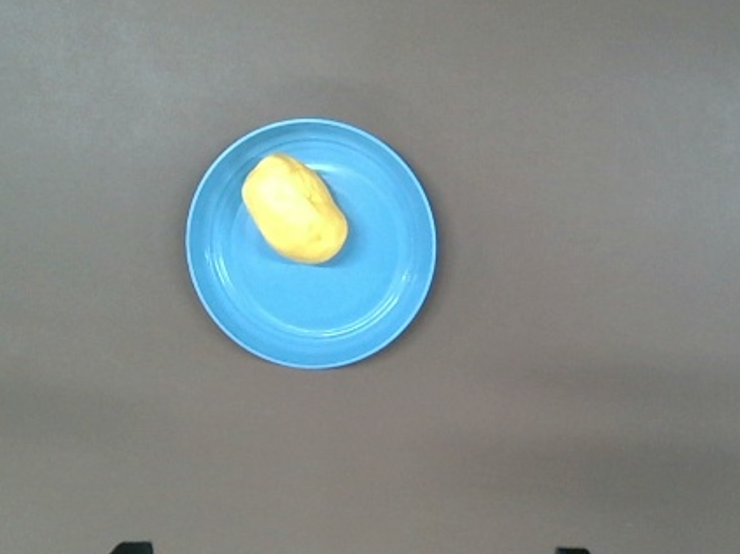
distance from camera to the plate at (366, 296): 56.3 cm
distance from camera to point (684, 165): 54.9 cm
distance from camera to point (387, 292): 56.0 cm
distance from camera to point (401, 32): 54.8 cm
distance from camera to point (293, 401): 58.6 cm
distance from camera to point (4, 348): 59.2 cm
